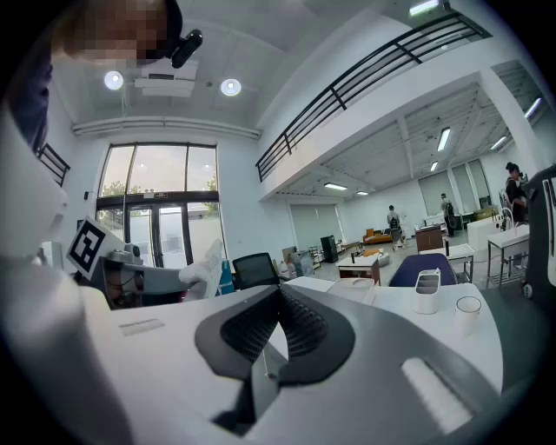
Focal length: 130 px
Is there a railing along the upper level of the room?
Yes, a black one.
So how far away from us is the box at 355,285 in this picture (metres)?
0.54 m.
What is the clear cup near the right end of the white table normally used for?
It is normally used for holding drinks.
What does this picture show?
It is a fisheye view over a white table, with black gripper fingers in front and a large, bright room with tall windows, an upper level and several people in the background.
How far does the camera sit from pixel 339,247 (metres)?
5.42 m.
